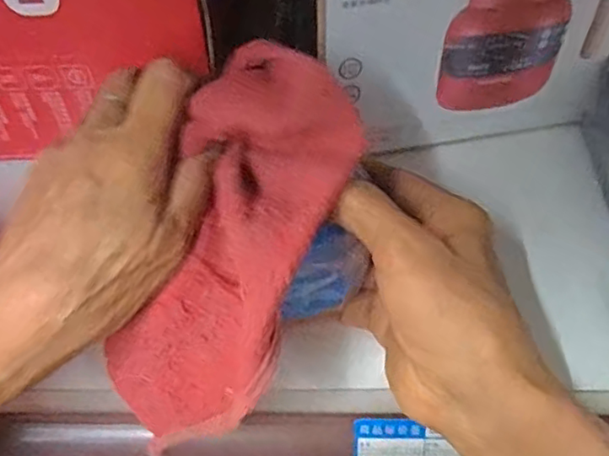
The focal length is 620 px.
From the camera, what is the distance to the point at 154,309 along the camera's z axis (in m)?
0.25

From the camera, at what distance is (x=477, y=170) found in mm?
366

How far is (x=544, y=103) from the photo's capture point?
1.209 feet

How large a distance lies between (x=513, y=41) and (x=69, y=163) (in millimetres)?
237

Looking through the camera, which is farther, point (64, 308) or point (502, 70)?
point (502, 70)

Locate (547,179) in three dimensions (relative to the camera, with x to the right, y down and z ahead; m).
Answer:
(0.141, -0.028, 0.360)

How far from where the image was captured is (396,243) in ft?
0.77

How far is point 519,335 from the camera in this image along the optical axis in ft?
0.73

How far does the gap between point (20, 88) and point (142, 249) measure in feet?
0.54

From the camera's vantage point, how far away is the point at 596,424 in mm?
218

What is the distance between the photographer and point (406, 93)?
35.1 cm

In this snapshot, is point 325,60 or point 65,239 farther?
point 325,60

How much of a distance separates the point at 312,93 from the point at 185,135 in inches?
2.25

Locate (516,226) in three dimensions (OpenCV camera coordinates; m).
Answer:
(0.118, -0.001, 0.345)

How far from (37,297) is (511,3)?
263mm

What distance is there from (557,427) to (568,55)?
8.78 inches

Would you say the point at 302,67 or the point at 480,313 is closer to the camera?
the point at 480,313

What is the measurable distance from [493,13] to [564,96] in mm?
82

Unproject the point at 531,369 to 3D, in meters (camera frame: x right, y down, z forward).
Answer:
(0.080, 0.050, 0.217)

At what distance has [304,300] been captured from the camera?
0.28 m

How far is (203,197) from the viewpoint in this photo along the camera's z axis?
0.26m

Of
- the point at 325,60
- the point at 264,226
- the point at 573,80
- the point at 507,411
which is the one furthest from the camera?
the point at 573,80

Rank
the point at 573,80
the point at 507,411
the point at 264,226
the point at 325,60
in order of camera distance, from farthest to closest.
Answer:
1. the point at 573,80
2. the point at 325,60
3. the point at 264,226
4. the point at 507,411
